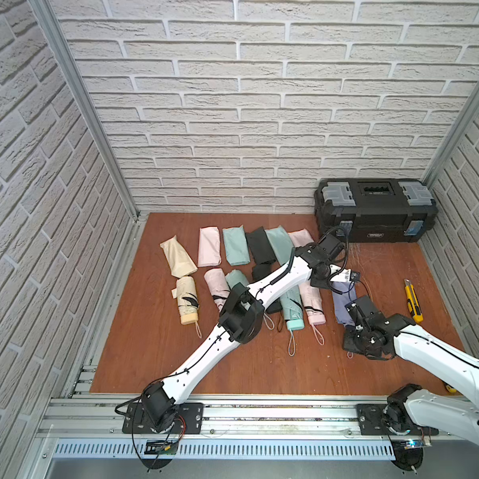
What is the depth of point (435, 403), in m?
0.584
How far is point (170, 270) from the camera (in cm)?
104.1
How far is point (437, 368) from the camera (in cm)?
51.8
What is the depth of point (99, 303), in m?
1.015
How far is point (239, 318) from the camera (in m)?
0.685
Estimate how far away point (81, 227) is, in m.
0.898
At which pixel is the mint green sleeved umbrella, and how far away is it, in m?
(235, 243), 1.117 m
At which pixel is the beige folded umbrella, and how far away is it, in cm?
(185, 293), 94.7 cm
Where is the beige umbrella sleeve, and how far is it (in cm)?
(180, 263), 104.0 cm
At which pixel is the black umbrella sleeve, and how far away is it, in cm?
(260, 249), 109.8 cm
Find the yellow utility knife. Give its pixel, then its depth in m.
(412, 303), 0.956 m
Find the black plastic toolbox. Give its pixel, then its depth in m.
(390, 210), 1.020 m
